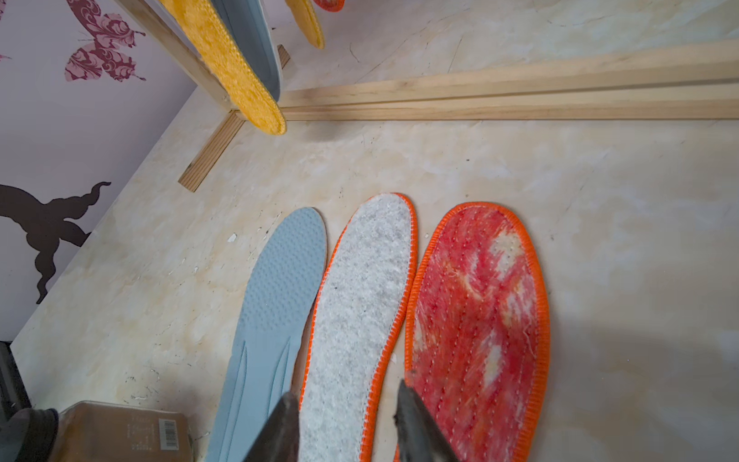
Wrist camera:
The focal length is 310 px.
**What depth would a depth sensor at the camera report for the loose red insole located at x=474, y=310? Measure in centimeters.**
18.3 cm.

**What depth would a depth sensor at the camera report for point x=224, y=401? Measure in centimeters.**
22.6 cm.

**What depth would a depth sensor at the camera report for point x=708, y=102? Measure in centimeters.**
17.9 cm.

